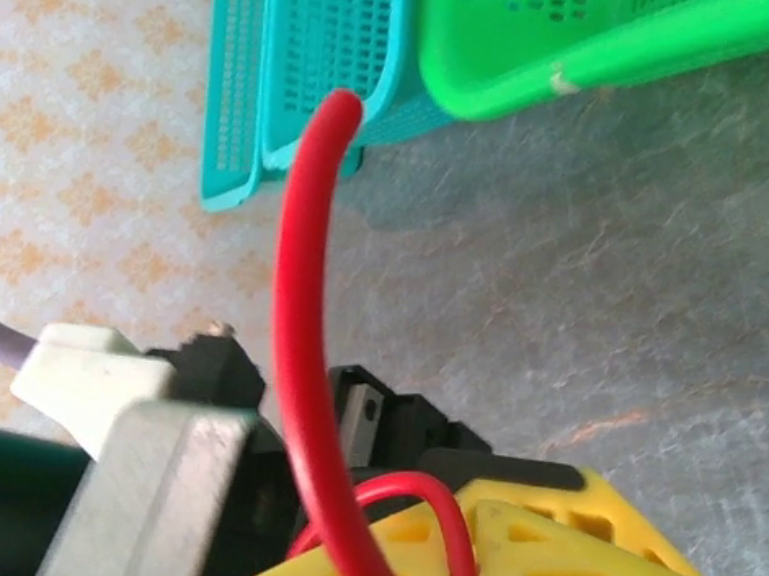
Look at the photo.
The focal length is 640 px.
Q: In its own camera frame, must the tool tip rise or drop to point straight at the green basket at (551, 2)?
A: Up
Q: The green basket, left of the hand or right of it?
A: Right
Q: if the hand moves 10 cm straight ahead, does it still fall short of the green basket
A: Yes
